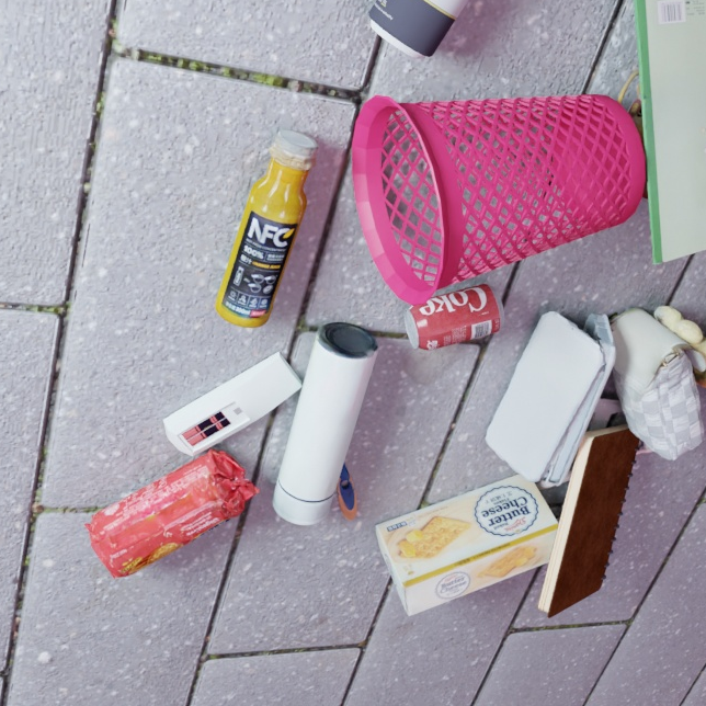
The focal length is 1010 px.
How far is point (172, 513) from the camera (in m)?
1.011
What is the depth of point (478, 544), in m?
1.201
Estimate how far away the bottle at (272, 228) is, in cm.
92.0
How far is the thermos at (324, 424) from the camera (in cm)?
106.8
